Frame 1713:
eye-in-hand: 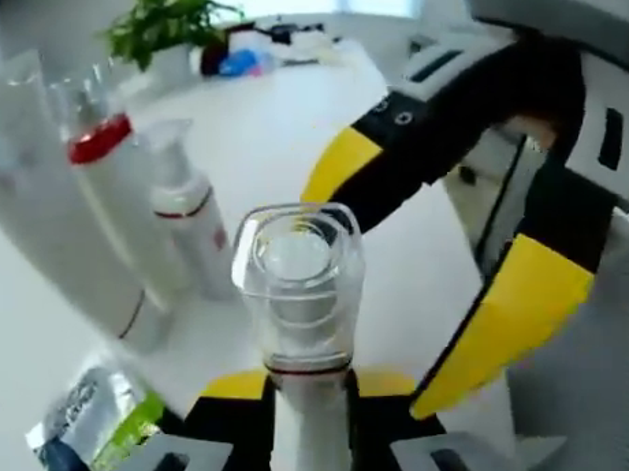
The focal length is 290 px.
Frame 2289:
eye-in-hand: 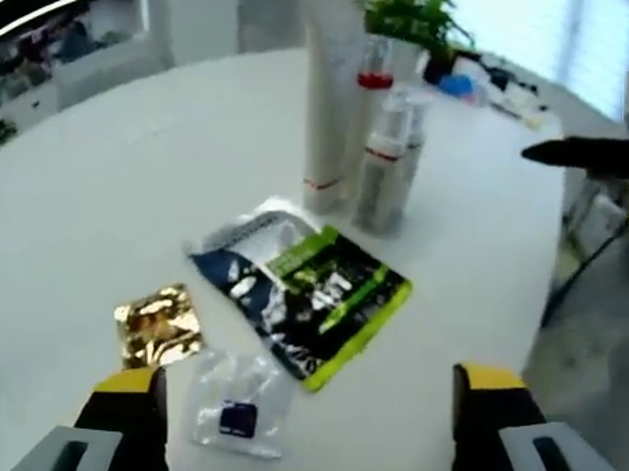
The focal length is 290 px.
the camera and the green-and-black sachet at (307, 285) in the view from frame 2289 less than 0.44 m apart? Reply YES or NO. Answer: YES
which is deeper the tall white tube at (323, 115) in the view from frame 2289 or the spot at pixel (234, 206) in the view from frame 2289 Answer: The spot at pixel (234, 206) in the view from frame 2289 is the farther one.
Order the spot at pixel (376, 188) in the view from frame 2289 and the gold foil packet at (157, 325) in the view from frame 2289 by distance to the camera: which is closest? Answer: The closer one is the gold foil packet at (157, 325) in the view from frame 2289.
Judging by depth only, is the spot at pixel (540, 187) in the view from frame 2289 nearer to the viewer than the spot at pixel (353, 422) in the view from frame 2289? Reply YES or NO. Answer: NO
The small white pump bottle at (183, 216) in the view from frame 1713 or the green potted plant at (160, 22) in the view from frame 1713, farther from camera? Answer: The green potted plant, it's more distant.
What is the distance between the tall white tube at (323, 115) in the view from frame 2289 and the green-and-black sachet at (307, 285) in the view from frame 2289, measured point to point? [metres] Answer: Roughly 0.133 m in a straight line.
